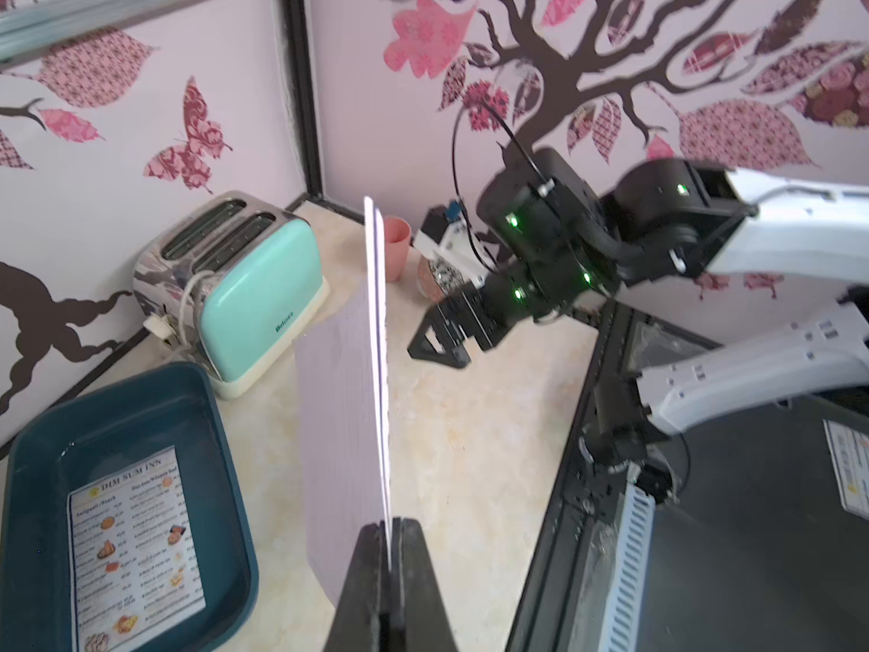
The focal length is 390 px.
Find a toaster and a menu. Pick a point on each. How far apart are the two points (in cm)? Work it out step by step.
Toaster: pixel (232, 288), depth ~ 51.7 cm
Menu: pixel (136, 592), depth ~ 46.9 cm
Gap in the image plane ~ 36.5 cm
Depth gap = 51.7 - 46.9 = 4.8 cm
Total distance = sqrt(gap in the image plane**2 + depth gap**2) = sqrt(36.5**2 + 4.8**2) = 36.8 cm
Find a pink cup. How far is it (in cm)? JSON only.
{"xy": [396, 228], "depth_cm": 75.6}
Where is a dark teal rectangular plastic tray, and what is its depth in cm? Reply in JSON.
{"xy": [98, 434], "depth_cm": 57.4}
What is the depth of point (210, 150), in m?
0.730
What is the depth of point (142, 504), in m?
0.526
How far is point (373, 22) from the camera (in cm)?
67.3
